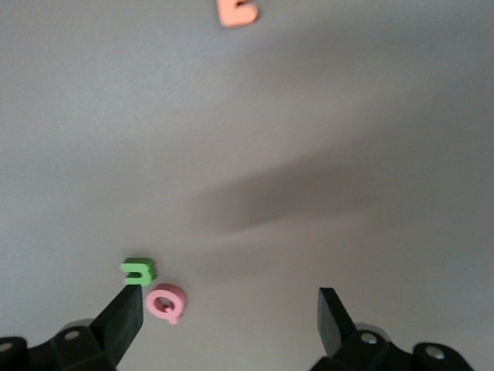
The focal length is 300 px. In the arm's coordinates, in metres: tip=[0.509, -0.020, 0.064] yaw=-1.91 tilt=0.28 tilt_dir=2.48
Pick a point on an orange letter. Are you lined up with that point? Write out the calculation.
Orange letter: pixel (235, 13)
Going straight down, the gripper lands at: (244, 235)
Error right in the picture ≈ 0.000 m
Error up in the picture ≈ 0.151 m
Picture right, in the arm's axes = (cos(yaw), sin(yaw)) = (cos(-1.91), sin(-1.91)) = (-0.333, -0.943)
Picture up, in the arm's axes = (-sin(yaw), cos(yaw)) = (0.943, -0.333)
Move = error right × picture right + error up × picture up = 0.000 × (-0.333, -0.943) + 0.151 × (0.943, -0.333) = (0.142, -0.050) m
Target = tip + move = (0.509, -0.020) + (0.142, -0.050) = (0.651, -0.070) m
Distance to move = √(0.142² + (-0.050)²) = 0.151 m
Lined up (within 0.02 m)? 0.151 ≥ 0.02, so no
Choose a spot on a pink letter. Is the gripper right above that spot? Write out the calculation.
Pink letter: pixel (170, 312)
Going straight down, the gripper lands at: (244, 235)
Error right in the picture ≈ -0.068 m
Error up in the picture ≈ -0.078 m
Picture right, in the arm's axes = (cos(yaw), sin(yaw)) = (cos(-1.91), sin(-1.91)) = (-0.333, -0.943)
Picture up, in the arm's axes = (-sin(yaw), cos(yaw)) = (0.943, -0.333)
Move = error right × picture right + error up × picture up = -0.068 × (-0.333, -0.943) + (-0.078) × (0.943, -0.333) = (-0.051, 0.090) m
Target = tip + move = (0.509, -0.020) + (-0.051, 0.090) = (0.458, 0.070) m
Distance to move = √((-0.051)² + 0.090²) = 0.103 m
Lined up (within 0.02 m)? 0.103 ≥ 0.02, so no
